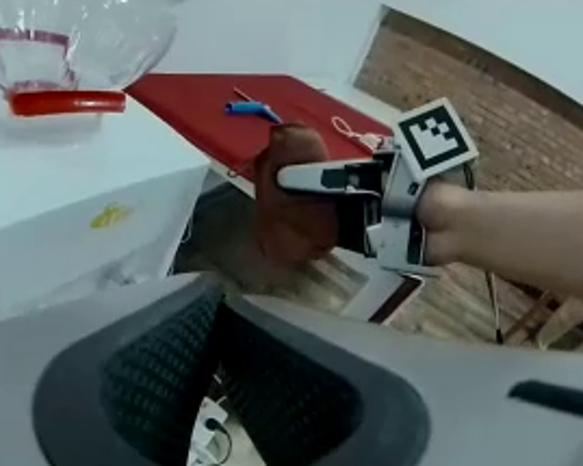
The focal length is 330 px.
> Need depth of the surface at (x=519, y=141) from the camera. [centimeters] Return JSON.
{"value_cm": 218}
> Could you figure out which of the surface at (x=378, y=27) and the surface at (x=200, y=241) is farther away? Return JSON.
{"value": "surface at (x=378, y=27)"}
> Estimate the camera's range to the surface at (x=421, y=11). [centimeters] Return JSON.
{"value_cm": 192}
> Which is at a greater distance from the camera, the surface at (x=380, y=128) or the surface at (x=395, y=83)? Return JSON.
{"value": "surface at (x=395, y=83)"}
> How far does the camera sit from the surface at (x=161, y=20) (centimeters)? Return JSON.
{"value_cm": 23}
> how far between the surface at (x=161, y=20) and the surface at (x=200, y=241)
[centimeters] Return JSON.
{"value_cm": 128}
